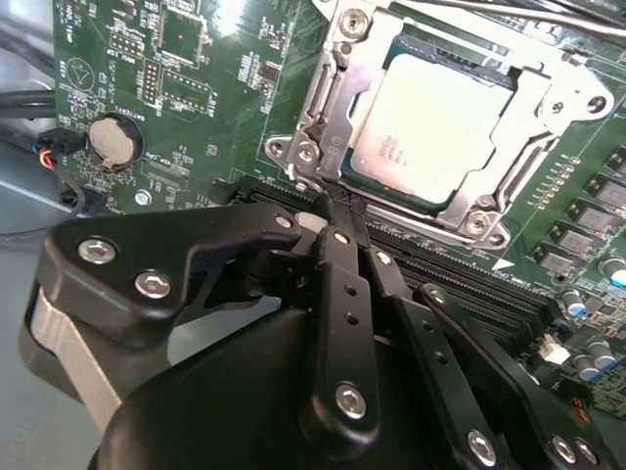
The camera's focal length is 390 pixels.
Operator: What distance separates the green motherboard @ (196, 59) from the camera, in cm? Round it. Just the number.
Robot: 14
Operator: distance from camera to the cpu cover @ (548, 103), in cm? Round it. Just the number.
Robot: 12
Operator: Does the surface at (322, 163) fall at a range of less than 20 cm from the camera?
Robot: yes
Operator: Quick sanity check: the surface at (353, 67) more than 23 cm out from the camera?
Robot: no
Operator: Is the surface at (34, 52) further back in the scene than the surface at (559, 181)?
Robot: yes
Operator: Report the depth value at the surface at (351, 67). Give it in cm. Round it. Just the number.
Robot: 13
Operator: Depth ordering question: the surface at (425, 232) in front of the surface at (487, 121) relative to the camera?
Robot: no
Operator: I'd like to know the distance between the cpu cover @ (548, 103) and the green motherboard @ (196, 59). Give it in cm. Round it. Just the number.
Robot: 12
